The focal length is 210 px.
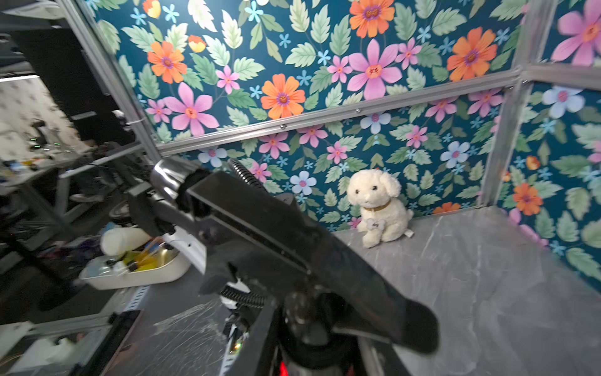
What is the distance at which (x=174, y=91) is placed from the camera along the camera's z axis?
0.551 meters

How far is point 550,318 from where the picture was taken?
43.8cm

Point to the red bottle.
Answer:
[283,369]

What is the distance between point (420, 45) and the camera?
52.0 centimetres

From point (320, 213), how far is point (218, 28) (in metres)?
0.577

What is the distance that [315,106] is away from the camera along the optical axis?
0.579m

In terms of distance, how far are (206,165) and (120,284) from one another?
49.7 centimetres

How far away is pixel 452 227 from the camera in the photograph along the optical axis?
0.669 m

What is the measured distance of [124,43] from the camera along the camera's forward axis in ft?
1.626

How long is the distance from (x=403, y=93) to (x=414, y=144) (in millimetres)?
159

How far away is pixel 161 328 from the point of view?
58.6 centimetres

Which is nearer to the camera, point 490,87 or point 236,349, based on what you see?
point 236,349

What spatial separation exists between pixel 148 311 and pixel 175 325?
0.414ft

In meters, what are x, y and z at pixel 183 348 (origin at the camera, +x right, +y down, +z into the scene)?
(-0.320, 0.389, 0.532)

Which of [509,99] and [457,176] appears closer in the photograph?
[509,99]

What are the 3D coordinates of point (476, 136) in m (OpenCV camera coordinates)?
(0.503, -0.132, 0.640)

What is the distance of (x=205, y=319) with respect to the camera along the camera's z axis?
581mm
